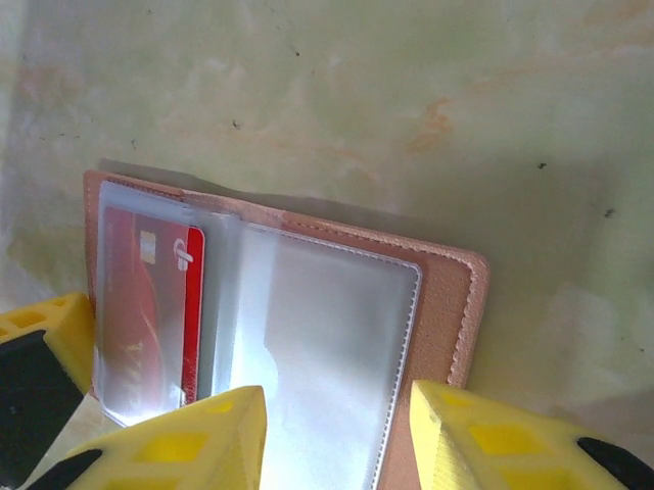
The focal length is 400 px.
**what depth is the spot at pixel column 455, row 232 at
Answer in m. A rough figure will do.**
0.10 m

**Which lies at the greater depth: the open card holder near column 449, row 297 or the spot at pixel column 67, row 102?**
the spot at pixel column 67, row 102

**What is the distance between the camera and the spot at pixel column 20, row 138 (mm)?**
197 mm

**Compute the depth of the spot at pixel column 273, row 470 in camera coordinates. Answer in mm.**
138 mm

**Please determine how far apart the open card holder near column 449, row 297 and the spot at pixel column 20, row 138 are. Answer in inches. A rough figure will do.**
9 in

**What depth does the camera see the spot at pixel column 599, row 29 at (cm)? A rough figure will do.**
8 cm

